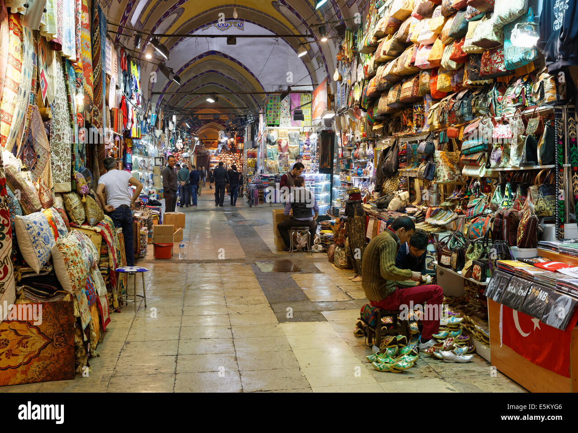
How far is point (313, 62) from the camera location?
44.5 ft

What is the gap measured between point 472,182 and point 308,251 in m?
3.93

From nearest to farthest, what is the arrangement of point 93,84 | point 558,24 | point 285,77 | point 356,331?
point 558,24, point 356,331, point 93,84, point 285,77

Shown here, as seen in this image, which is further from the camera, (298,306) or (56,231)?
(298,306)

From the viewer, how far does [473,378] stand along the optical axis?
337cm

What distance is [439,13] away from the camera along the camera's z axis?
5188mm

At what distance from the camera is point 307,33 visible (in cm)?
1281

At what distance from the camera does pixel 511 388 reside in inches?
126

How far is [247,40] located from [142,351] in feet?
50.0

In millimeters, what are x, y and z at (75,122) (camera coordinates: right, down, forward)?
(-2127, -933, 5200)

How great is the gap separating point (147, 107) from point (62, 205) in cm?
1124

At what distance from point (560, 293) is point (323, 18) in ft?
30.6

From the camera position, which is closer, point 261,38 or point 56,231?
point 56,231

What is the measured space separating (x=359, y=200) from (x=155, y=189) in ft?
24.9

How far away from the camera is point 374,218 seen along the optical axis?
628cm

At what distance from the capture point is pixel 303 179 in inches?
319

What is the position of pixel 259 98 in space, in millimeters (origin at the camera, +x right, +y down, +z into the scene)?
(-1231, -5015, 22143)

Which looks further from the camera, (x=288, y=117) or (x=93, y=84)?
(x=288, y=117)

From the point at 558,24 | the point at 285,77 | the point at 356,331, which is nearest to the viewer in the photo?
the point at 558,24

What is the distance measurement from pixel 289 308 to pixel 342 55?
5965mm

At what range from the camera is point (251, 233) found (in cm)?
1095

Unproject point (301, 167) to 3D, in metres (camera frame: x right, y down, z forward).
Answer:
(0.20, -0.78, 8.36)
